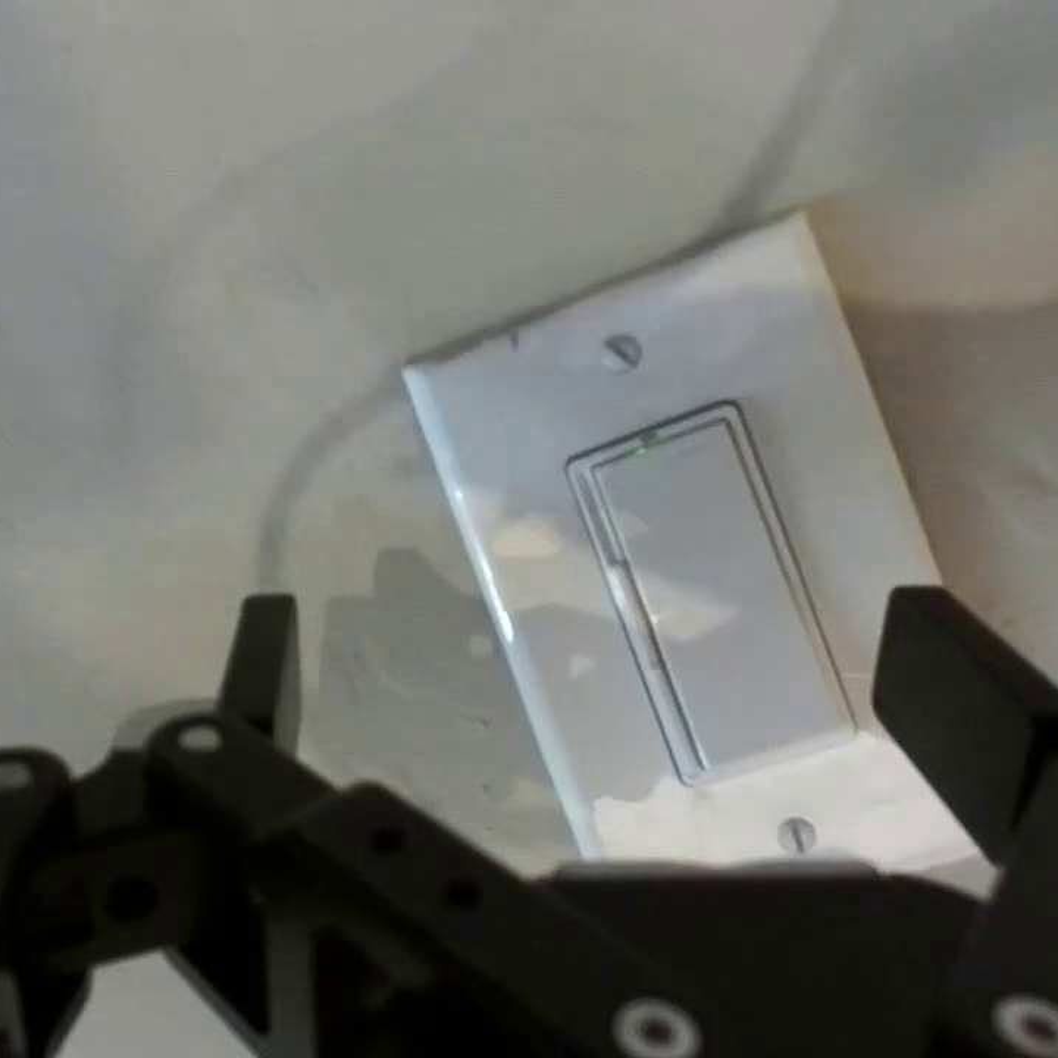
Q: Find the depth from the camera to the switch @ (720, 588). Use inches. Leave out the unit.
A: 7.7
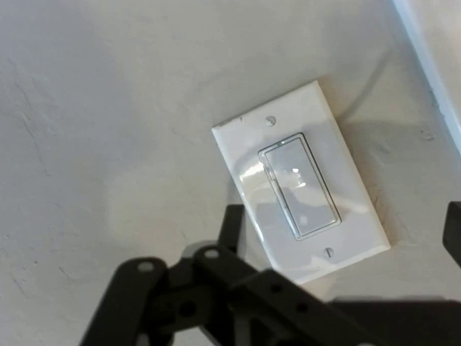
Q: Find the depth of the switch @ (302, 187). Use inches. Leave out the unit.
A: 9.6
